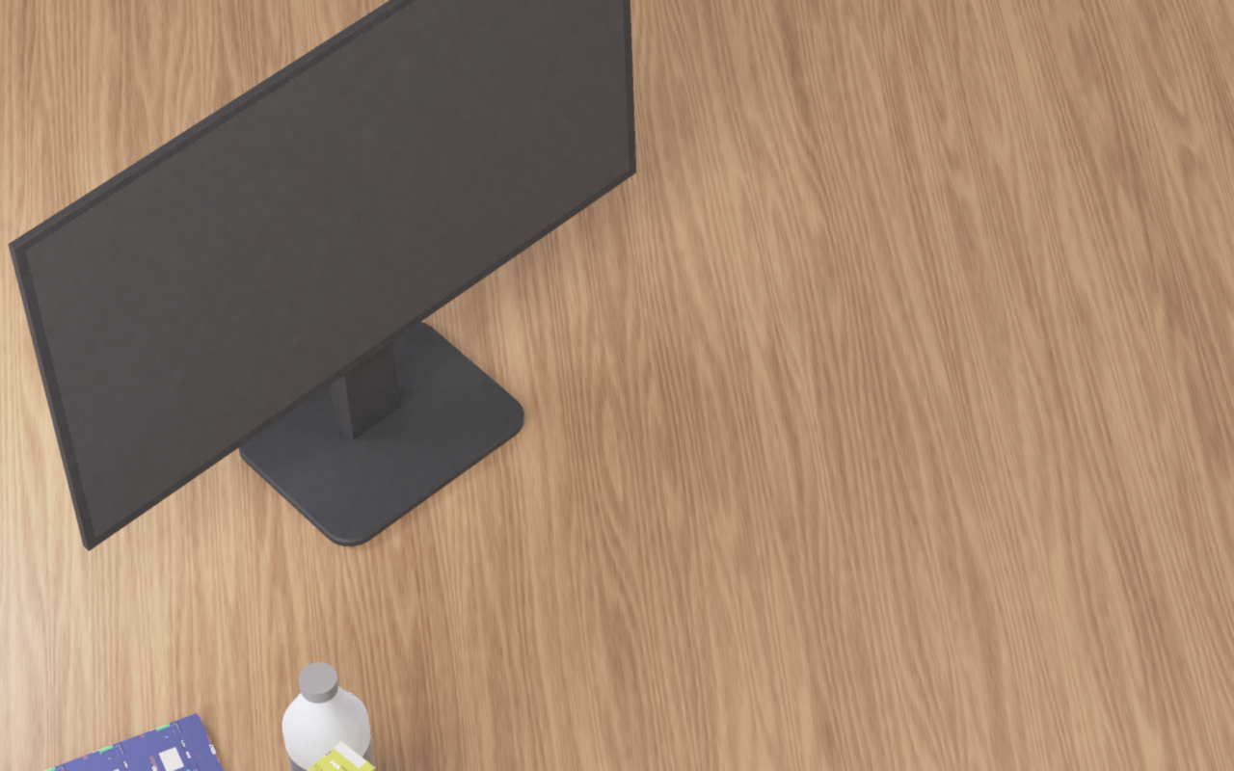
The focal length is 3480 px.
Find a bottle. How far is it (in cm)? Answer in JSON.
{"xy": [324, 719], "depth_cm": 271.8}
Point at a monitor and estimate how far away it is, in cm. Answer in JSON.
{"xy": [324, 262], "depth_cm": 289.4}
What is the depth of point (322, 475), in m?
3.080
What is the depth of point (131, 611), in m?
3.005
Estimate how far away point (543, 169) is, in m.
3.042
